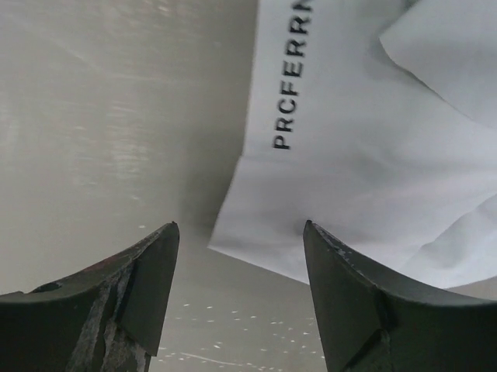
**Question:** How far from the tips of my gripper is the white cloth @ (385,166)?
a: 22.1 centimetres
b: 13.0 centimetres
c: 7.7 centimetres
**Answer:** c

